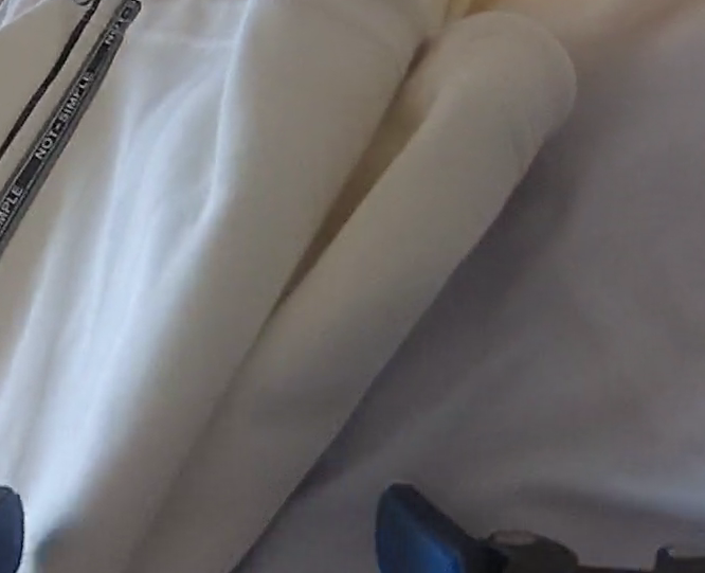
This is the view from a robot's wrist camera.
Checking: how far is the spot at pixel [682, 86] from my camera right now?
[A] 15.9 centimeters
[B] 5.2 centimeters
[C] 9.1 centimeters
[A] 15.9 centimeters
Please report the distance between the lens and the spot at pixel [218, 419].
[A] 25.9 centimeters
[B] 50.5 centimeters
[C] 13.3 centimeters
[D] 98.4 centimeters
[C] 13.3 centimeters
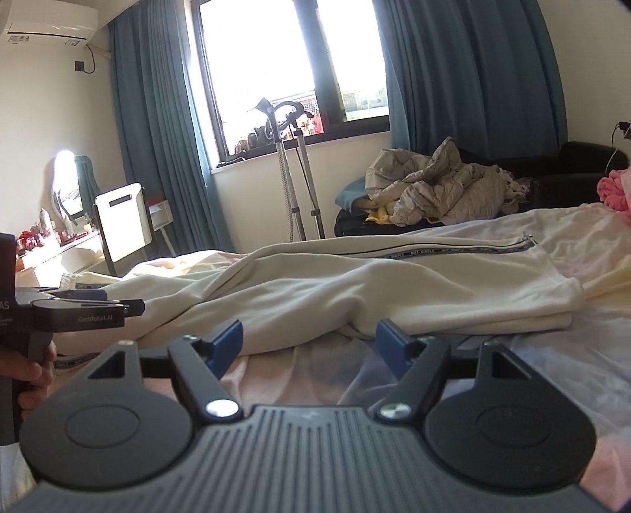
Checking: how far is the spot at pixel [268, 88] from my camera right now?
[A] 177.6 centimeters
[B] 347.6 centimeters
[A] 177.6 centimeters
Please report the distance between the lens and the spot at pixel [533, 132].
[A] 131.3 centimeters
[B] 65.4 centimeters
[A] 131.3 centimeters
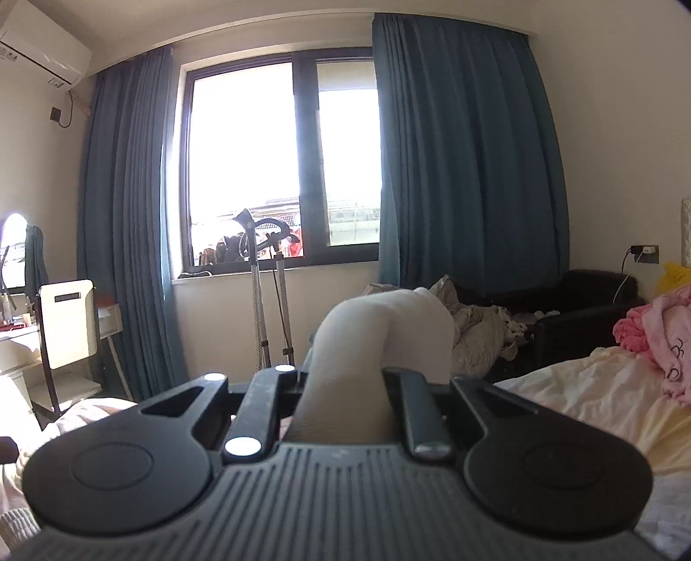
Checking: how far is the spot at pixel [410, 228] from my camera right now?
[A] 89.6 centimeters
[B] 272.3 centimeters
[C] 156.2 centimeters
[C] 156.2 centimeters
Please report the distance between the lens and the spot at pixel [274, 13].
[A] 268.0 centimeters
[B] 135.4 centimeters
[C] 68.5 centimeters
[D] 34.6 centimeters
[B] 135.4 centimeters
